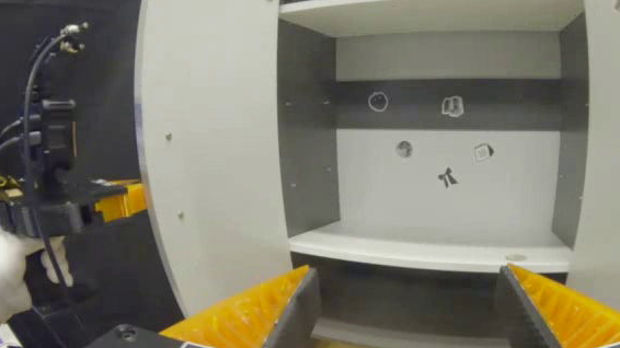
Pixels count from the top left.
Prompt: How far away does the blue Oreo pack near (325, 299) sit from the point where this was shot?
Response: No blue Oreo pack in view, so I can't say.

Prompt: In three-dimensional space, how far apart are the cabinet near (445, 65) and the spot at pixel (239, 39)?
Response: Roughly 426mm

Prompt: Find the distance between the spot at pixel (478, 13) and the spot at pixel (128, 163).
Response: Roughly 1284mm

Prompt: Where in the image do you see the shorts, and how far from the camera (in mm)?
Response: I don't see the shorts anywhere in the frame.

